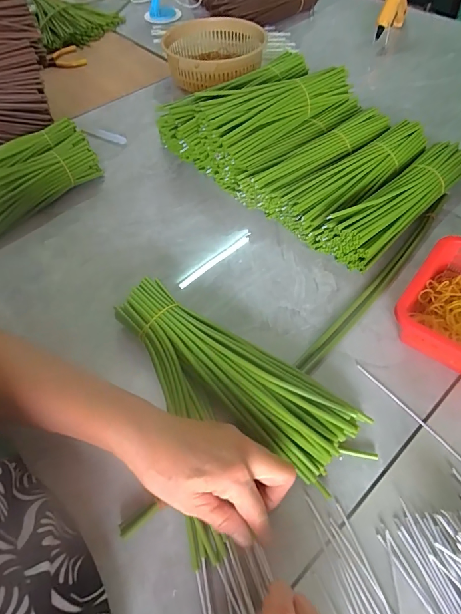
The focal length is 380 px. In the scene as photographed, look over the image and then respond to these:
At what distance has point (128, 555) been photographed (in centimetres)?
32.1

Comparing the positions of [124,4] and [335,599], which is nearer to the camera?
[335,599]

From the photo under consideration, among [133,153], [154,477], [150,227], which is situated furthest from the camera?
[133,153]

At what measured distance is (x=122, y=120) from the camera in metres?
0.710

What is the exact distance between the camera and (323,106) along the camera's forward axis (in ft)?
1.984

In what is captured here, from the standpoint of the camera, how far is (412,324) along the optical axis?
0.396 m

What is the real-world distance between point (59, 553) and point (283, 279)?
1.143ft

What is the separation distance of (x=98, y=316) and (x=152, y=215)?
0.177 meters

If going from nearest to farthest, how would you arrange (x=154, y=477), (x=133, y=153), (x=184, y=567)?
(x=154, y=477), (x=184, y=567), (x=133, y=153)

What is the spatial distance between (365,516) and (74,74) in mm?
996

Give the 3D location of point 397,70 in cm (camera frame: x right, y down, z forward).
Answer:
(36.1, -51.5, 80.8)

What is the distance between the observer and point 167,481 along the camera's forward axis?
276mm

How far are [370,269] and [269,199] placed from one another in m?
0.161

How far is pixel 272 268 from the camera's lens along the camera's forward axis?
1.599ft

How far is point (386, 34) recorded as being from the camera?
85.8 cm

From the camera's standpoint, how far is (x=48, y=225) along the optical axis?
0.551 meters

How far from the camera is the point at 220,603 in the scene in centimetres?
30.5

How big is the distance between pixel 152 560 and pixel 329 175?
0.490 meters

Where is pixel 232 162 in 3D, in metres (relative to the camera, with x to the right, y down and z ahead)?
(0.002, -0.205, 0.528)

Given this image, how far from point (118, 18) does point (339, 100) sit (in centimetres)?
75.6

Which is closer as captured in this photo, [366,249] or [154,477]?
[154,477]

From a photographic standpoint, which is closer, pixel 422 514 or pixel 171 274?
pixel 422 514

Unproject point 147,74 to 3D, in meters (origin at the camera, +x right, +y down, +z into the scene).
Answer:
(-0.193, -0.542, 0.856)
